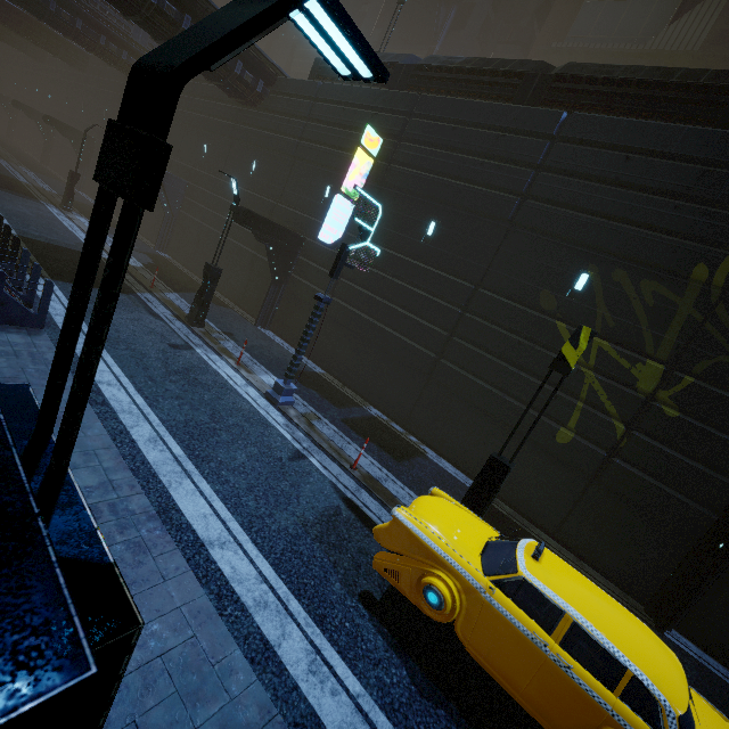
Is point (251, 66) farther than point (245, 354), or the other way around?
point (251, 66)

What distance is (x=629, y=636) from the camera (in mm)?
4551

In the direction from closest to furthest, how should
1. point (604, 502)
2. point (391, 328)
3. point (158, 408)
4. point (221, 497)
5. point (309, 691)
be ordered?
point (309, 691), point (221, 497), point (158, 408), point (604, 502), point (391, 328)

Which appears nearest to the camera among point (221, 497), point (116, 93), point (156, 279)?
point (221, 497)

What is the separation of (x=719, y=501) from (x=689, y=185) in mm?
8246

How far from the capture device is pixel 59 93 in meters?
40.2

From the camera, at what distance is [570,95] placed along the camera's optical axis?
11984 mm

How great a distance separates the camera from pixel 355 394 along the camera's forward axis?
15.4 metres

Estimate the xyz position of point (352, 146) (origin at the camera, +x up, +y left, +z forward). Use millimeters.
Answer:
(9753, 535, 16297)

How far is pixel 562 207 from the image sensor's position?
38.1 feet

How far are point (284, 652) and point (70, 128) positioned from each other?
43.4m

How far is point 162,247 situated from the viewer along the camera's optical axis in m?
24.6

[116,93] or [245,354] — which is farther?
[116,93]

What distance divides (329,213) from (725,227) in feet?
40.3

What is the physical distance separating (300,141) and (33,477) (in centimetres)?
2041

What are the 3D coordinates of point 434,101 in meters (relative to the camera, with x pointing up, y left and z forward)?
(10.19, -2.72, 14.15)

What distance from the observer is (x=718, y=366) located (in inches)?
370

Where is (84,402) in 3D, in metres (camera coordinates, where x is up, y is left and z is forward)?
(-0.16, 1.16, 1.52)

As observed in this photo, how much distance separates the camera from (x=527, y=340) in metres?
12.0

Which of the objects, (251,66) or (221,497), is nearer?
(221,497)

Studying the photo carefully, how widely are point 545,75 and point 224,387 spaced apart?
14.8 m

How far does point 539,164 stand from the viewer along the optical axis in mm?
11945

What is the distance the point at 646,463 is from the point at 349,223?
13.5 meters
